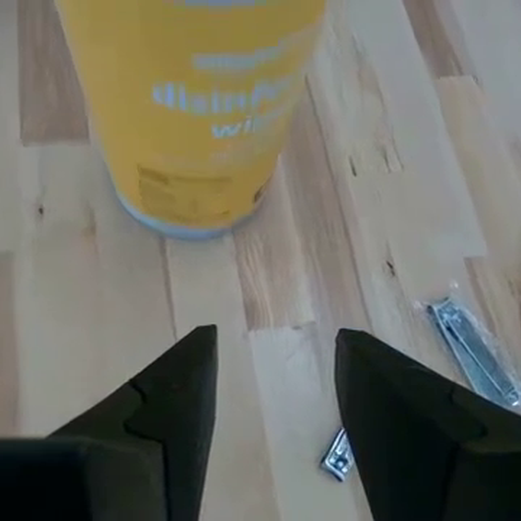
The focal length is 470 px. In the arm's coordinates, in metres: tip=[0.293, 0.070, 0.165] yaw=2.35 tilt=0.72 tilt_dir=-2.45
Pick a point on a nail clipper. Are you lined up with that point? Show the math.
Nail clipper: at (469, 349)
Going straight down, the gripper lands at: (226, 398)
Offset right in the picture ≈ 0.155 m
Offset up in the picture ≈ 0.031 m
Picture right, in the arm's axes = (cos(yaw), sin(yaw)) = (cos(2.35), sin(2.35)) = (-0.703, 0.711)
Picture up, in the arm's axes = (-sin(yaw), cos(yaw)) = (-0.711, -0.703)
Move = offset right * picture right + offset up * picture up = 0.155 * (-0.703, 0.711) + 0.031 * (-0.711, -0.703) = (-0.131, 0.088) m
New position = tip + move = (0.293, 0.070) + (-0.131, 0.088) = (0.162, 0.158) m
Distance to move = sqrt((-0.131)^2 + 0.088^2) = 0.158 m
Lined up (within 0.02 m)? 0.158 >= 0.02, so no
